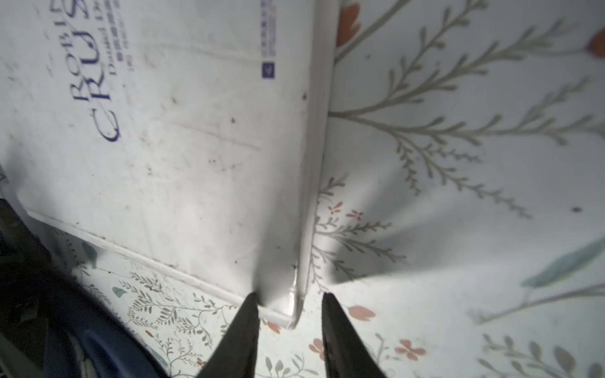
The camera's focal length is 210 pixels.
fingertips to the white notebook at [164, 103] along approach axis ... 0.021 m
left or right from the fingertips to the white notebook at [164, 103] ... left
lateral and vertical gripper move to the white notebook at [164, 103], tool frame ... left by 0.045 m, up by 0.077 m
